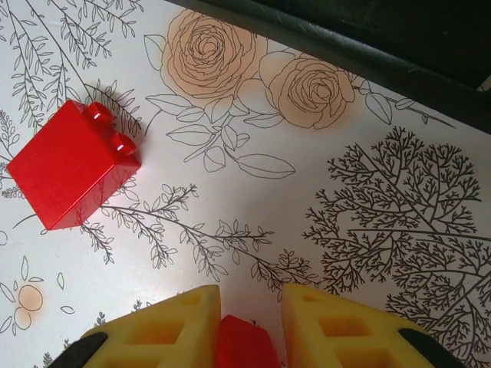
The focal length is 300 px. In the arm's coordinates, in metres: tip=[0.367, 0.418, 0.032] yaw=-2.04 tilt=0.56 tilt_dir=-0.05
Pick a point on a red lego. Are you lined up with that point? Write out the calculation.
Red lego: pixel (245, 346)
Where the gripper would land: (259, 286)
Offset right in the picture ≈ -0.003 m
Offset up in the picture ≈ -0.016 m
Picture right, in the arm's axes = (cos(yaw), sin(yaw)) = (cos(-2.04), sin(-2.04)) = (-0.452, -0.892)
Picture up, in the arm's axes = (-sin(yaw), cos(yaw)) = (0.892, -0.452)
Move = offset right × picture right + offset up × picture up = -0.003 × (-0.452, -0.892) + (-0.016) × (0.892, -0.452) = (-0.013, 0.010) m
Goal = tip + move = (0.367, 0.418) + (-0.013, 0.010) = (0.354, 0.428) m
Distance to move = √((-0.013)² + 0.010²) = 0.016 m
Lined up (within 0.02 m)? 0.016 < 0.02, so yes
